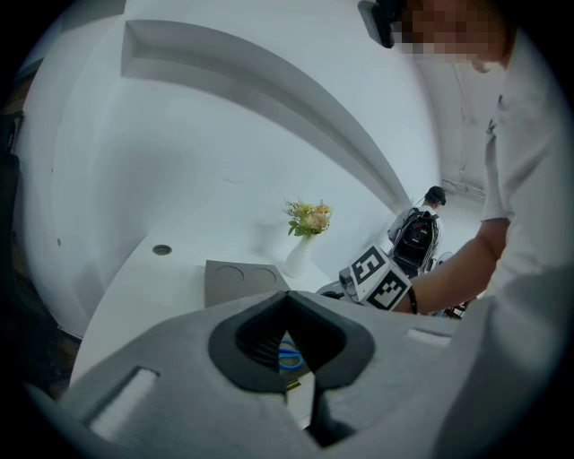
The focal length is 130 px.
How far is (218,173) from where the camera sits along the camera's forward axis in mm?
456

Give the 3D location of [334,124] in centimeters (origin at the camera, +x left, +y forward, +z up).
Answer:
(-23.6, 55.5, 51.6)

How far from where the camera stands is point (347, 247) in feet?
3.41

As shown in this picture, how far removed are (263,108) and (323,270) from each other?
1043mm

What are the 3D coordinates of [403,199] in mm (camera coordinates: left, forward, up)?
(-1215, 1153, 300)

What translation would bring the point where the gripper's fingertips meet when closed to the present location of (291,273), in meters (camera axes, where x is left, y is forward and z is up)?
(-0.011, 0.435, -0.138)

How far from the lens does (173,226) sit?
438 mm

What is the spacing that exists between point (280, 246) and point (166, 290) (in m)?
0.53

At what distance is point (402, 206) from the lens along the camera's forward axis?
54.37 inches

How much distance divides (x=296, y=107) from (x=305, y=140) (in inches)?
6.14

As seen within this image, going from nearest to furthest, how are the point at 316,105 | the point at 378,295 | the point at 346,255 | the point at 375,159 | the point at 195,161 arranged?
the point at 378,295 → the point at 195,161 → the point at 316,105 → the point at 375,159 → the point at 346,255

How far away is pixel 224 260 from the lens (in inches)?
19.64

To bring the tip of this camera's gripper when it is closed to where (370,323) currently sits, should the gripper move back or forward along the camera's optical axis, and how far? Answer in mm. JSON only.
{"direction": "back", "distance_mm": 59}

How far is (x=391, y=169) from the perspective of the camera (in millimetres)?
736

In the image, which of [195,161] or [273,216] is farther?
[273,216]

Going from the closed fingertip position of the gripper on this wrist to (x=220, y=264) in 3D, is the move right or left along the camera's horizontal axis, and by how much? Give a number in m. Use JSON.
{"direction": "left", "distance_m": 0.212}

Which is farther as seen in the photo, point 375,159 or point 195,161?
point 375,159

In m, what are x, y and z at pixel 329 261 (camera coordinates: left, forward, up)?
(-0.320, 0.987, -0.254)

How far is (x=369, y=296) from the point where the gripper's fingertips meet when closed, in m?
0.11

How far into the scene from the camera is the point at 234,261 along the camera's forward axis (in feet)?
1.71

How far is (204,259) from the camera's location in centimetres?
44.6

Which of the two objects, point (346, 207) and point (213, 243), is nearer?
point (213, 243)

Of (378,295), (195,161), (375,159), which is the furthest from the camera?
(375,159)

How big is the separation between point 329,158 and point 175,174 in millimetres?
701

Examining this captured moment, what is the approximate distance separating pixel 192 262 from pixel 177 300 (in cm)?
17.3

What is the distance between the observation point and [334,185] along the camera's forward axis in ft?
2.41

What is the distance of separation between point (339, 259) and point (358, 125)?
0.92 metres
